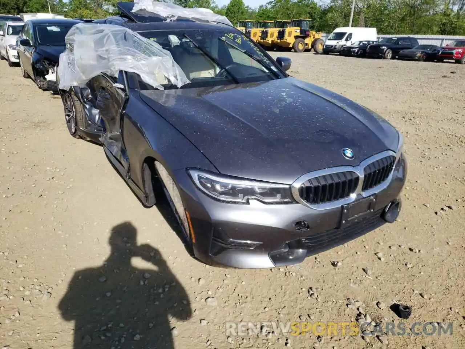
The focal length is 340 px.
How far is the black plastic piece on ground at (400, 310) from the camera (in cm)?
220.3
